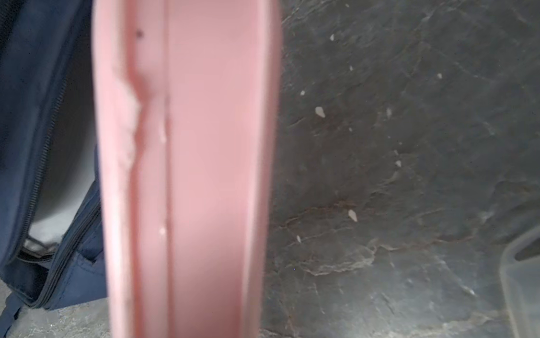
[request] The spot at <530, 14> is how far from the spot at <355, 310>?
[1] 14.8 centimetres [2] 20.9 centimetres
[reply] 1
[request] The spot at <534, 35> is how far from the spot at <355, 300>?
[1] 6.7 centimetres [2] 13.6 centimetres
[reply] 2
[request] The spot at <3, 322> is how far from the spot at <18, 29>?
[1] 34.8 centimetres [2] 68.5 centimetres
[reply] 1
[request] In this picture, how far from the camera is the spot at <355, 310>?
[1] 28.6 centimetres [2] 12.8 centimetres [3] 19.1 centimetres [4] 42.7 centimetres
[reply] 3
